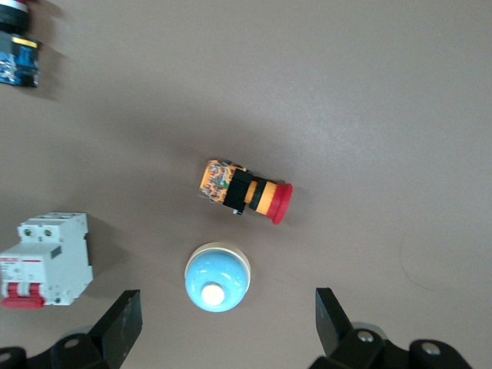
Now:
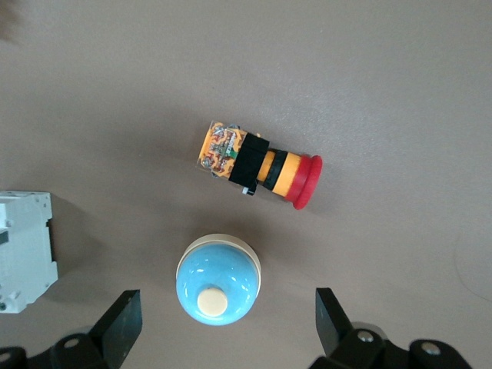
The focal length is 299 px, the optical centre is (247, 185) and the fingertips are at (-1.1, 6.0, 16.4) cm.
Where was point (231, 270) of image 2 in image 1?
[226, 270]
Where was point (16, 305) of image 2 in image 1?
[67, 299]
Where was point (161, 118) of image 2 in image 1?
[171, 155]
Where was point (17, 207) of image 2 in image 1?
[65, 227]
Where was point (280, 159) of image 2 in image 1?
[261, 188]
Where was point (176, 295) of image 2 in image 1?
[185, 290]
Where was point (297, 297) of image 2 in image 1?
[279, 290]
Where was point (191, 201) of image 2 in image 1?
[195, 218]
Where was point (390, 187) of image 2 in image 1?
[348, 204]
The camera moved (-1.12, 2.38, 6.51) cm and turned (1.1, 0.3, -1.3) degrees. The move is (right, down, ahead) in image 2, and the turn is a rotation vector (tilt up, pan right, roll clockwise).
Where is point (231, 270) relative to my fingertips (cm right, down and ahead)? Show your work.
In image 1: (226, 270)
Lens distortion: small
Without the rotation = (226, 270) rotated by (-1.1, -0.3, 1.3) degrees = (222, 276)
Disparity in x = 222 - 231 = -9 px, too small to triangulate
Depth by eye ≈ 19.8 cm
Right of the camera = (x - centre x) × depth / focal length = (231 - 247) × 19.8 / 299 = -1.1 cm
Down from the camera = (y - centre y) × depth / focal length = (270 - 185) × 19.8 / 299 = 5.6 cm
Offset = (right, down, depth) - fingertips = (-1.1, 5.6, 19.8) - (-1.1, 6.0, 16.4) = (0.0, -0.4, 3.4) cm
Between the fingers? no
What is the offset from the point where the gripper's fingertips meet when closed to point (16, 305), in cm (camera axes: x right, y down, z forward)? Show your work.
In image 1: (67, 299)
Lens distortion: small
Without the rotation = (67, 299) rotated by (-1.1, -0.3, 1.3) degrees = (61, 302)
Disparity in x = 61 - 16 = 45 px
Pixels from centre = 61 - 247 = -186 px
Depth = (focal length × move right - pixels from centre × move ahead) / disparity = (299 × (-1.12) - (-186) × 6.51) / 45 = (-334.88 - (-1210.86)) / 45 = 875.98 / 45 = 19.5 cm
Right of the camera ≈ -15.3 cm
Down from the camera ≈ 7.9 cm
Offset = (right, down, depth) - fingertips = (-15.3, 7.9, 19.5) - (-1.1, 6.0, 16.4) = (-14.2, 1.9, 3.1) cm
Between the fingers? no
